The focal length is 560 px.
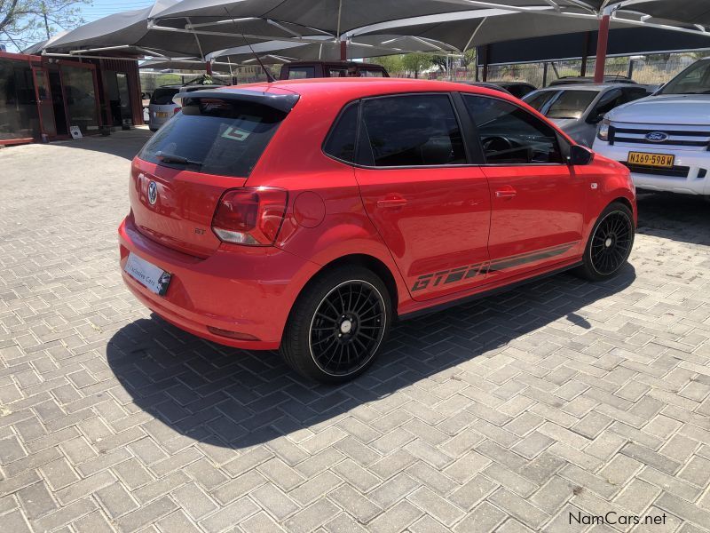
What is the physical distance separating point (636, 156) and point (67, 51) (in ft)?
67.5

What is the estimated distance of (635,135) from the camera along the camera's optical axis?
6922 mm

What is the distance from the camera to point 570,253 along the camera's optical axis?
181 inches

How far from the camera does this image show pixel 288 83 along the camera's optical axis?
11.3 feet

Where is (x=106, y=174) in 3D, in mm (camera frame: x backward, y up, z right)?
(-11406, 1863, -5049)

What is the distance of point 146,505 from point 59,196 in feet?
26.6

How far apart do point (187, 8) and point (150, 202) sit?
11.3 m

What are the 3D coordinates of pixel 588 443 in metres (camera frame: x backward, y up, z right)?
(-2.82, -0.89, 1.17)

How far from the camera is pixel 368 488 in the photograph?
2.51 metres

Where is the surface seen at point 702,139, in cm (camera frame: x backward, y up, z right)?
(-621, 141, 384)

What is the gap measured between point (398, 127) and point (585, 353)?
1.93m

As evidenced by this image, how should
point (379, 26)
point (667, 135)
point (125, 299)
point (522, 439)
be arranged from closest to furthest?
point (522, 439) → point (125, 299) → point (667, 135) → point (379, 26)

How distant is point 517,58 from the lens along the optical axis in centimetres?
2522

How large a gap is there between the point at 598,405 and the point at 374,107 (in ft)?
6.97

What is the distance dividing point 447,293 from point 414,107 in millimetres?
1227

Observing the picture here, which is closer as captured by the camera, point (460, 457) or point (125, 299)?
point (460, 457)

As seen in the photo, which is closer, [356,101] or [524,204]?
[356,101]

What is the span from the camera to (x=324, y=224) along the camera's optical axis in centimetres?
298

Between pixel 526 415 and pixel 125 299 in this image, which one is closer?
pixel 526 415

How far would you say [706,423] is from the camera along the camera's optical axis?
298 centimetres

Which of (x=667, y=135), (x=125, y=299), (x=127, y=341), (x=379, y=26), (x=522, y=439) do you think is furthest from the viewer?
(x=379, y=26)

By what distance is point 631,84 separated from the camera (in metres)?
10.5

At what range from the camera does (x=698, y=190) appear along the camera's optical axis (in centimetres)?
623
